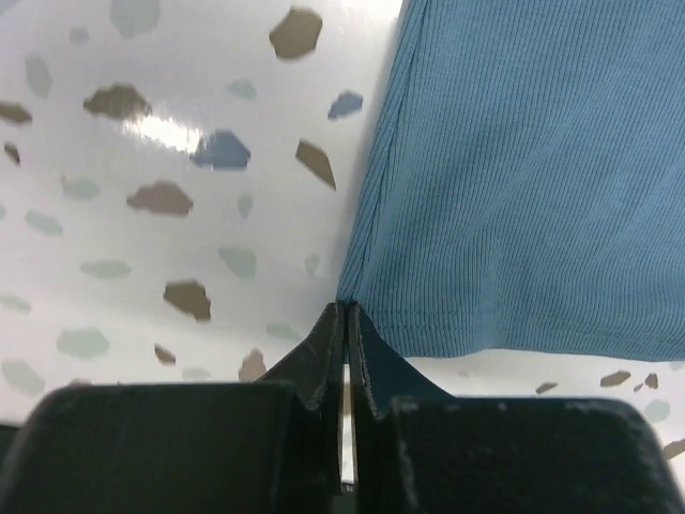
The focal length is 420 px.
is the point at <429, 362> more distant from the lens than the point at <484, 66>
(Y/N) Y
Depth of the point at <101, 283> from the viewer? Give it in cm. 15.0
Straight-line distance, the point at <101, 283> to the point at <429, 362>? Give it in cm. 13.0
